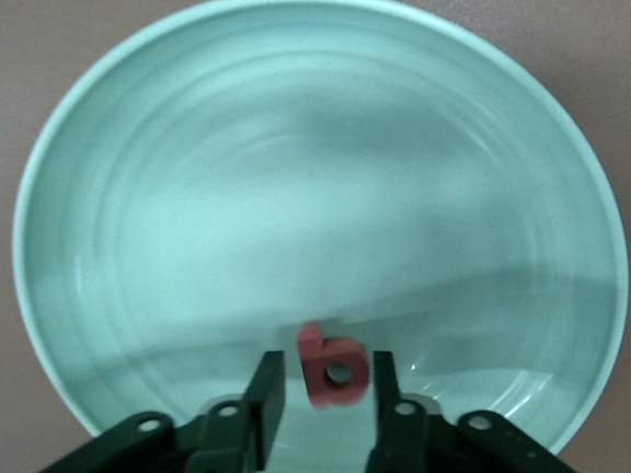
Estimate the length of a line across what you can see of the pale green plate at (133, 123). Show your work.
Actual span: about 18.5 cm
Opposite edges: (13, 231), (622, 231)
Span in pixels = 622 - 13 = 609 px
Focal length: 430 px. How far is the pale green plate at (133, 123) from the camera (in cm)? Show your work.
Depth = focal length * actual span / span in pixels = 430 * 18.5 / 609 = 13.1 cm
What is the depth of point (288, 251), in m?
0.152
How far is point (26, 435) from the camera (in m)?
0.190
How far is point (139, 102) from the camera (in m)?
0.128
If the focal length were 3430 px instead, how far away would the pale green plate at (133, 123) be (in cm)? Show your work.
Depth = focal length * actual span / span in pixels = 3430 * 18.5 / 609 = 104.2 cm
